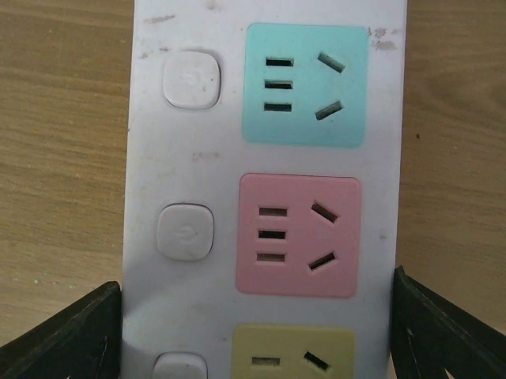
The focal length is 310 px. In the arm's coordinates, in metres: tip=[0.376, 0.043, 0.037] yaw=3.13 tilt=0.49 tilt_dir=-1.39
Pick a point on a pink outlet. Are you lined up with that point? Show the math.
Pink outlet: at (299, 242)
Where the gripper would land: (255, 296)
Error right in the picture ≈ 0.013 m
Error up in the picture ≈ 0.018 m
Picture right, in the arm's axes = (cos(yaw), sin(yaw)) = (cos(3.13), sin(3.13)) = (-1.000, 0.012)
Picture up, in the arm's axes = (-sin(yaw), cos(yaw)) = (-0.012, -1.000)
Move = error right × picture right + error up × picture up = 0.013 × (-1.000, 0.012) + 0.018 × (-0.012, -1.000) = (-0.013, -0.018) m
New position = tip + move = (0.376, 0.043) + (-0.013, -0.018) = (0.363, 0.025) m
Distance to move = √((-0.013)² + (-0.018)²) = 0.022 m
Lined up (within 0.02 m)? 0.022 ≥ 0.02, so no
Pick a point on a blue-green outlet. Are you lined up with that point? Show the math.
Blue-green outlet: at (306, 74)
Where the gripper would land: (255, 296)
Error right in the picture ≈ 0.015 m
Error up in the picture ≈ 0.063 m
Picture right, in the arm's axes = (cos(yaw), sin(yaw)) = (cos(3.13), sin(3.13)) = (-1.000, 0.012)
Picture up, in the arm's axes = (-sin(yaw), cos(yaw)) = (-0.012, -1.000)
Move = error right × picture right + error up × picture up = 0.015 × (-1.000, 0.012) + 0.063 × (-0.012, -1.000) = (-0.016, -0.063) m
New position = tip + move = (0.376, 0.043) + (-0.016, -0.063) = (0.360, -0.020) m
Distance to move = √((-0.016)² + (-0.063)²) = 0.065 m
Lined up (within 0.02 m)? 0.065 ≥ 0.02, so no
